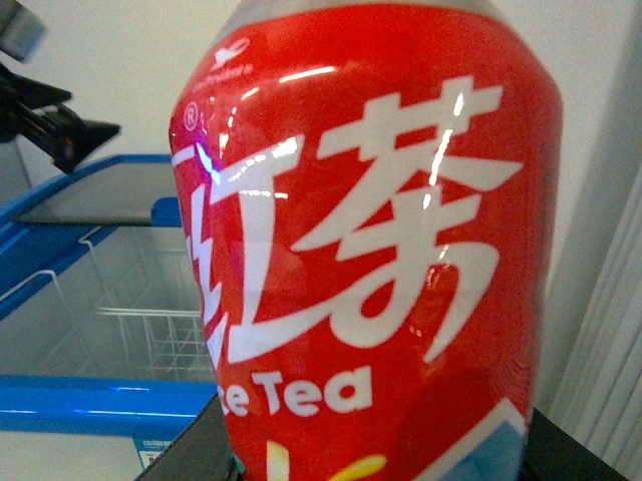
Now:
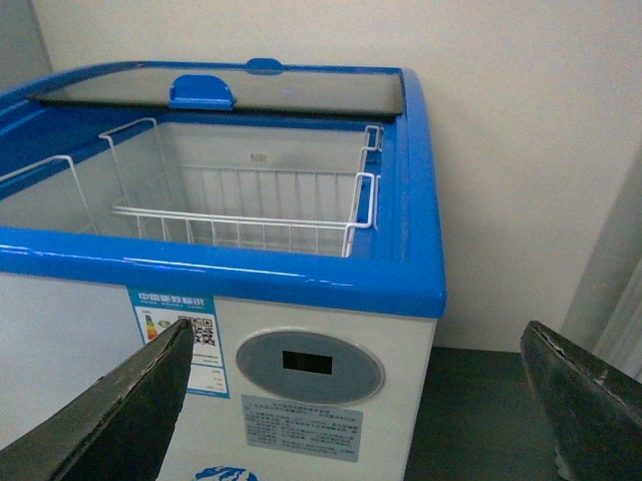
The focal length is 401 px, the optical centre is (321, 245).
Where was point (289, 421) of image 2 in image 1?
out of view
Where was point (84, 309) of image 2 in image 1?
[90, 455]
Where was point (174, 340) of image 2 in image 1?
on the gripper
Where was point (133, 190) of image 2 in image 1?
[113, 286]
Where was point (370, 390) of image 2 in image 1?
out of view
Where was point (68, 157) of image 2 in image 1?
[51, 271]
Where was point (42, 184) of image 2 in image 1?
[27, 301]
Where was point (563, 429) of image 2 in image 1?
on the gripper
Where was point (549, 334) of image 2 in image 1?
on the gripper
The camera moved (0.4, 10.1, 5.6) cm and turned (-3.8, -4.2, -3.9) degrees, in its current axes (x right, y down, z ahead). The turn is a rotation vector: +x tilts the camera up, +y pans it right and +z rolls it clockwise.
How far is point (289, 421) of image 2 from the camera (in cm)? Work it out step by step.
In image 1: out of view, so can't triangulate
Depth by eye ≈ 36.2 cm
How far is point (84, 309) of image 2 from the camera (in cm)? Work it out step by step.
In image 1: (90, 455)
Lens distortion: small
Corrected for the turn = (90, 455) rotated by (3.8, 4.2, 3.9) degrees = (122, 401)
Parallax in y = 401 − 309 = 92 px
Pixels from centre = 401 − 245 = 156 px
Depth = (focal length × move down − pixels from centre × move ahead) ÷ parallax = (401 × 10.1 − 156 × 5.6) ÷ 92 = (4050.1 − 873.6) ÷ 92 = 3176.5 ÷ 92 = 34.5 cm
